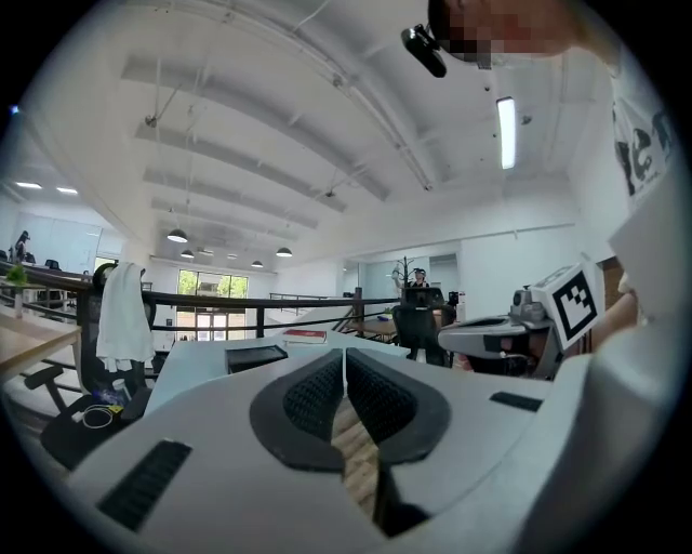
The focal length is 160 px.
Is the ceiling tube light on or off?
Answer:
The tube light is on.
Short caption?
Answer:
Gripper view of a bright office
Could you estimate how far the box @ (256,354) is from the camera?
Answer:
Roughly 0.60 m from the viewpoint.
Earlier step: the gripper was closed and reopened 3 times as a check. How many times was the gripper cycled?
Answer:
3 times
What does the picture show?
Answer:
A fisheye view past dark gripper fingers shows a white, high-ceilinged office with tables, chairs, railings and hanging lamps.
